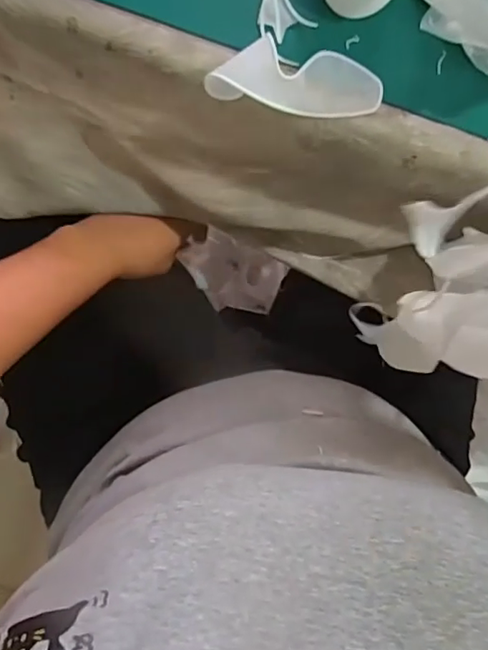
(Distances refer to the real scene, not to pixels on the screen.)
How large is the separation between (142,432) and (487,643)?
268 mm

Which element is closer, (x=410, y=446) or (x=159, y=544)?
(x=159, y=544)

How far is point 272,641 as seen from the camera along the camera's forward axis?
0.617ft

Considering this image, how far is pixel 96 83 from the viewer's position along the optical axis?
0.38 m

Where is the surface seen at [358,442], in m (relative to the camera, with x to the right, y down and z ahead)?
(0.075, 0.077, 0.353)

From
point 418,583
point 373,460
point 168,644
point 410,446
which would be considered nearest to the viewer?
point 168,644

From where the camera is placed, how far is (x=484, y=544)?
22.9 centimetres

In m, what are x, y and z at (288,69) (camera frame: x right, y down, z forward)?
(0.028, -0.162, 0.344)

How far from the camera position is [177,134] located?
39.5cm

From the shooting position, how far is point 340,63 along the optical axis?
1.150 feet

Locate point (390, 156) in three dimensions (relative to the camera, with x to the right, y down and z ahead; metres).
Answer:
(0.097, -0.112, 0.359)

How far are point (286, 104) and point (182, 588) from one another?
0.896ft

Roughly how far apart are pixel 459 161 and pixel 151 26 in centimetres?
21.6

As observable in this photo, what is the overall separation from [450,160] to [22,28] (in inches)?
11.43

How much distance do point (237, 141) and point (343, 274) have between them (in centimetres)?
14.2

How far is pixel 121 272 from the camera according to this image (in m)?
0.43

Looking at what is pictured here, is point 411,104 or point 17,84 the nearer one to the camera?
point 411,104

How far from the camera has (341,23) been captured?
354 millimetres

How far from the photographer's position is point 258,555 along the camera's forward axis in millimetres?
215

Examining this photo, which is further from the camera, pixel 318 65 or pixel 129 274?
pixel 129 274

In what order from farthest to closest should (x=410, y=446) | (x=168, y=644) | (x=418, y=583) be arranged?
(x=410, y=446)
(x=418, y=583)
(x=168, y=644)

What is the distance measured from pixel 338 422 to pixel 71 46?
0.998ft

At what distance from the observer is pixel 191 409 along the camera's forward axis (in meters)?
0.39
